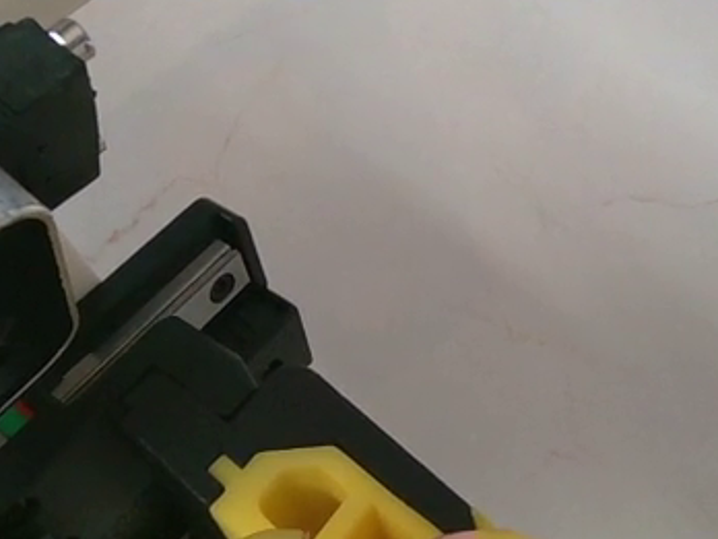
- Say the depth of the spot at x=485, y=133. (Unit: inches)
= 14.1
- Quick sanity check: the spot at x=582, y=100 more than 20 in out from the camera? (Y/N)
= N.
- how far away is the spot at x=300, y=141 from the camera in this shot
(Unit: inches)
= 15.5
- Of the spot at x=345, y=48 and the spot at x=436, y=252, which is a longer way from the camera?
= spot at x=345, y=48
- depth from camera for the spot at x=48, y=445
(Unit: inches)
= 4.8
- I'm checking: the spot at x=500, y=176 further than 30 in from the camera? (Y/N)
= N.
